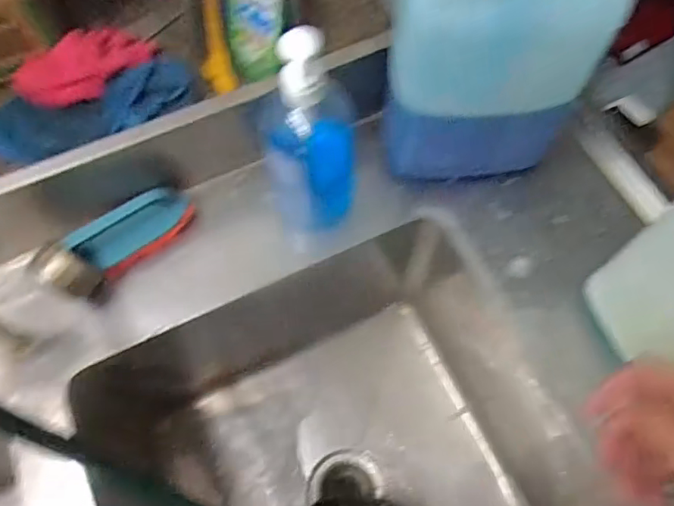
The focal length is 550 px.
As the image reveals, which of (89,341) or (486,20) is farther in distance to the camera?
(89,341)

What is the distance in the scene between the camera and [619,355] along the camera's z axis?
562 mm

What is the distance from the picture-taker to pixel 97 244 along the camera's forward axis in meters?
0.59

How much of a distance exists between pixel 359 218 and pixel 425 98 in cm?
19.9

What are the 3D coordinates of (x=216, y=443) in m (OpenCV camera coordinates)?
(-0.185, 0.294, 0.846)

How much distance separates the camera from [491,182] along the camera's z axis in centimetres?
66.5

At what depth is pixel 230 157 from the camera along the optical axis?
65.5 cm

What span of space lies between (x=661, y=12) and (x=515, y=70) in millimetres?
1826

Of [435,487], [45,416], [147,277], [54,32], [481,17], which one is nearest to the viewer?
[481,17]

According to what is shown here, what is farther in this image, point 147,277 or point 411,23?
point 147,277

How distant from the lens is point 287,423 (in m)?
0.84

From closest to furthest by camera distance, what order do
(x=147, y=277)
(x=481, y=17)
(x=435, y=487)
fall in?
(x=481, y=17), (x=147, y=277), (x=435, y=487)

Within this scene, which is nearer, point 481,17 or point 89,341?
point 481,17

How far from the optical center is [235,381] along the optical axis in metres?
0.90

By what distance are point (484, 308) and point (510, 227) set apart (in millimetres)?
104

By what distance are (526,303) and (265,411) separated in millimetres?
441

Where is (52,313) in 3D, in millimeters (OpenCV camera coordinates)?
(-310, 66, 597)

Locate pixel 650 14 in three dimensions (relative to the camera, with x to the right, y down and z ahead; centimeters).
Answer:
(109.9, -83.4, 191.7)

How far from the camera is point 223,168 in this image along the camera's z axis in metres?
0.66

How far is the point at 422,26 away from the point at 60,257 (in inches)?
16.58

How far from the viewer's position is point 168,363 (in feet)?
2.78

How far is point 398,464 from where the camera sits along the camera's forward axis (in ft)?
2.70

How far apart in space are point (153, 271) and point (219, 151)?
160 millimetres
